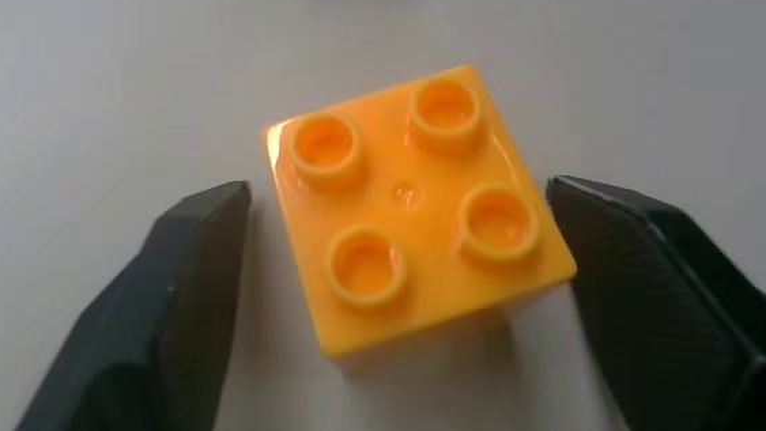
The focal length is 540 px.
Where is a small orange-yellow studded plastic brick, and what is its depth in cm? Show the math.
Position in the image: (421, 227)
Edge pixels: (293, 247), (529, 177)
Span in pixels = √((529 - 293)² + (247 - 177)²) = 246 px
Actual span ≈ 3.5 cm
Distance from the camera = focal length × actual span / span in pixels = 540 × 3.5 / 246 = 7.7 cm
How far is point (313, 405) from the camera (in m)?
0.087
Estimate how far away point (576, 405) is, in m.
0.084
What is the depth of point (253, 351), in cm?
9.1
